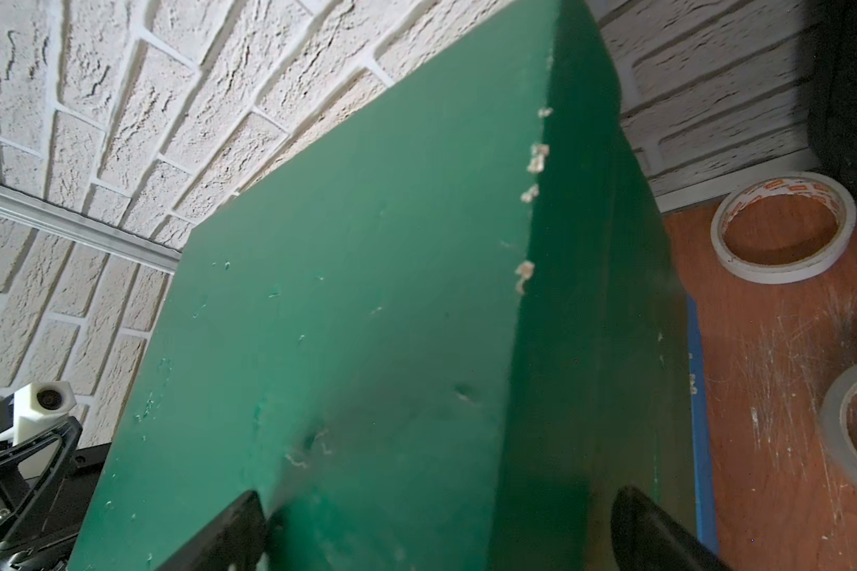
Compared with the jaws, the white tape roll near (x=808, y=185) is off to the right.
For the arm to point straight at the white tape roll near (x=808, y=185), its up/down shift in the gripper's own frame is 1.7 inches up.
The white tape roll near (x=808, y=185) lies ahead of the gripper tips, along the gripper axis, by 10.1 inches.
